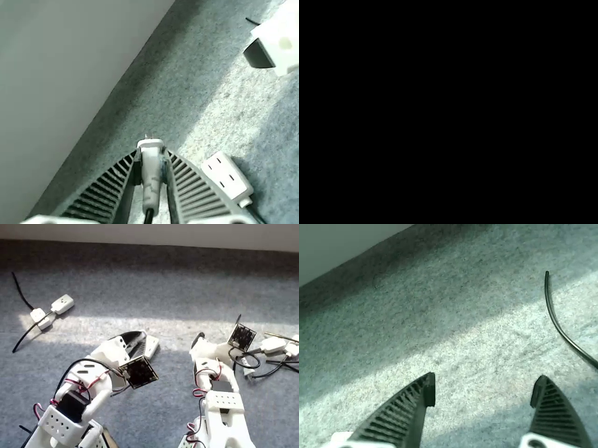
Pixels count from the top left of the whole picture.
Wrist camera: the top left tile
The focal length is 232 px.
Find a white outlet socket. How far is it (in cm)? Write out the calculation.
Pixel: (227, 175)
Edges: (209, 158), (248, 197)
Span in pixels = √((248 - 209)² + (197 - 158)²) = 55 px
Physical span ≈ 5.4 cm
Depth = focal length · physical span / span in pixels = 232 · 5.4 / 55 = 22.8 cm
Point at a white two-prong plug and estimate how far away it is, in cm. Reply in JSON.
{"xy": [150, 162], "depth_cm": 12.8}
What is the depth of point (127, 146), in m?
0.382
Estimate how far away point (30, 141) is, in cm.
43.7
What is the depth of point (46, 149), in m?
0.458
